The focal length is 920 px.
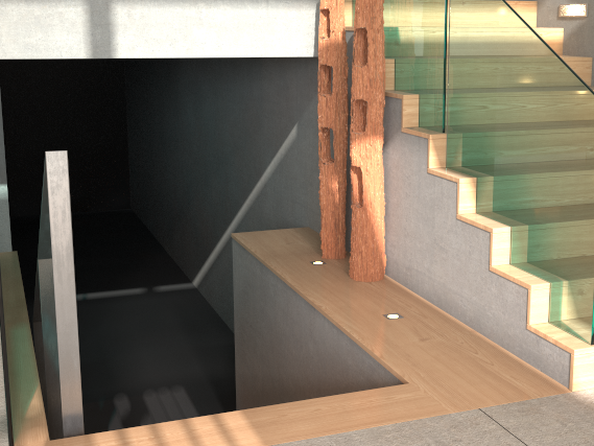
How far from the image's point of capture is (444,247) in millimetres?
4499

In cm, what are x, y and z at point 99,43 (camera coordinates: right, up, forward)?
(-108, 99, 521)

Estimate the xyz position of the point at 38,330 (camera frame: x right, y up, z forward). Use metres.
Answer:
(-1.53, -0.64, 5.65)

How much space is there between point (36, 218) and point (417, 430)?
11839 mm

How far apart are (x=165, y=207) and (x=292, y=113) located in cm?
558

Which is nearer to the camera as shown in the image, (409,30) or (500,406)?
(500,406)

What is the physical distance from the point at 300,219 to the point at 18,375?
3.10 m

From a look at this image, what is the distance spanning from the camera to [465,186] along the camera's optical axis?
4291mm

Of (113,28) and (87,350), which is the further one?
(87,350)

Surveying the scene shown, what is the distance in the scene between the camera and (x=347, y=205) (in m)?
5.74

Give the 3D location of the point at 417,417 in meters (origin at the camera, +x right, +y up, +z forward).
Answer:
(0.44, -0.71, 3.34)

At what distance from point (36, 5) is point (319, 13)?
63.4 inches

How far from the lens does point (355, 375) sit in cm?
425

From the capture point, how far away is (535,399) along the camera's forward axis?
347 cm

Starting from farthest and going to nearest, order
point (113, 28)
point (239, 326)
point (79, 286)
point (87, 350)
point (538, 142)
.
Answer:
point (79, 286) → point (87, 350) → point (239, 326) → point (113, 28) → point (538, 142)

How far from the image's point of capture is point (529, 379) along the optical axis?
12.0 feet

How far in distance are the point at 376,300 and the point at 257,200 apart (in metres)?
3.12

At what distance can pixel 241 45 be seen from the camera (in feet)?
17.9

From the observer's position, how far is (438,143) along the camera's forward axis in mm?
4565

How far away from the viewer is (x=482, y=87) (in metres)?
4.18

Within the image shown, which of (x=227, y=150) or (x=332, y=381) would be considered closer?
(x=332, y=381)

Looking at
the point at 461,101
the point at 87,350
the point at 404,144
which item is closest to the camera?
the point at 461,101

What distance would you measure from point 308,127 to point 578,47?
188 centimetres
